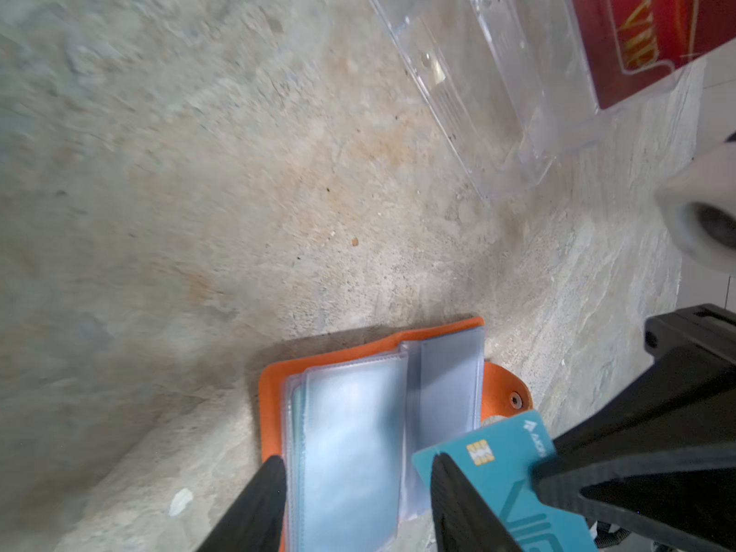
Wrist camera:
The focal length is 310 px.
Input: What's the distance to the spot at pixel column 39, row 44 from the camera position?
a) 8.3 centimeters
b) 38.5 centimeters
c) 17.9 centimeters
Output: a)
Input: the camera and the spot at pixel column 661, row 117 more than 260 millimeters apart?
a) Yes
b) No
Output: a)
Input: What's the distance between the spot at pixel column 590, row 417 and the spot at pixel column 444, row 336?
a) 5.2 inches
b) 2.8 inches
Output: b)
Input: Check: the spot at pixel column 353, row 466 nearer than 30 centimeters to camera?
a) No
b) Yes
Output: b)
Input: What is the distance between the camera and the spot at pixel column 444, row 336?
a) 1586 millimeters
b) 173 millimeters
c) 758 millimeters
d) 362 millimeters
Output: b)
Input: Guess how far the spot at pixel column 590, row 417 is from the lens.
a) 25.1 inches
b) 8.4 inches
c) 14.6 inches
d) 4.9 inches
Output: d)
